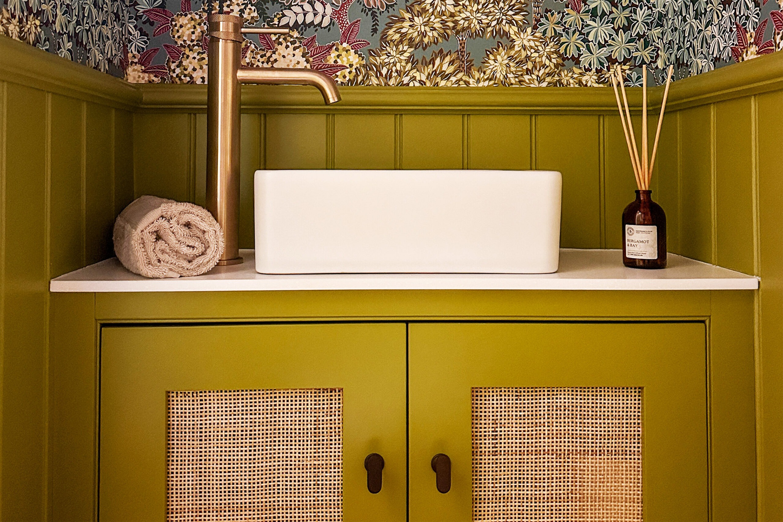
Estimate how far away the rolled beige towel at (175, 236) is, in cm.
93.3
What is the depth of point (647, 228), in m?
1.03
